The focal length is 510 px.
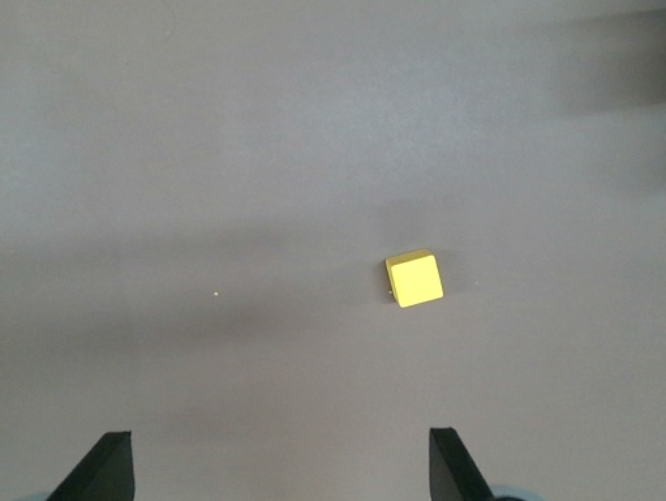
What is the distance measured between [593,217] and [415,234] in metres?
0.208

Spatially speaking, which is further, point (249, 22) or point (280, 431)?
point (280, 431)

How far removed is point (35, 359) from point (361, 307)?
409 millimetres

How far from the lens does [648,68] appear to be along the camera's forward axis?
0.570 metres

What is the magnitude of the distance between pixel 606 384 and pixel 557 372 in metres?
0.064

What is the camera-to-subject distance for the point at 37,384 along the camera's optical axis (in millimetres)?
613

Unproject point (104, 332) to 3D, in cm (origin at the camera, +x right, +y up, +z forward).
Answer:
(-27.9, -10.0, 60.5)

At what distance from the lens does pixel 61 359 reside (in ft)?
1.998

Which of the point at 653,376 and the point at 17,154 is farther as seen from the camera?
the point at 653,376

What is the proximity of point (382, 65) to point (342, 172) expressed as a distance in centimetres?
12.6

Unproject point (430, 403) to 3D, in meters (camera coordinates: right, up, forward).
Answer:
(0.121, -0.190, 0.626)

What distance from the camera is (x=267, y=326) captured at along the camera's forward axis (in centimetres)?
60.8

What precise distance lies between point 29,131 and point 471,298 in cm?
55.2

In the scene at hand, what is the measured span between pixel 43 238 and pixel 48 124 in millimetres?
133

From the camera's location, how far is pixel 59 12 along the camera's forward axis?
0.549 m

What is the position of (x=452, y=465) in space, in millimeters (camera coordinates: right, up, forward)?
(30, -54, 127)

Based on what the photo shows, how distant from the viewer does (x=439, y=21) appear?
1.832 ft

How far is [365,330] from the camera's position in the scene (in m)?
0.611

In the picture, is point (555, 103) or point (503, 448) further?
point (503, 448)

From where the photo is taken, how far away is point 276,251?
59.4 cm

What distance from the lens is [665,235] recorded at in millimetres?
599
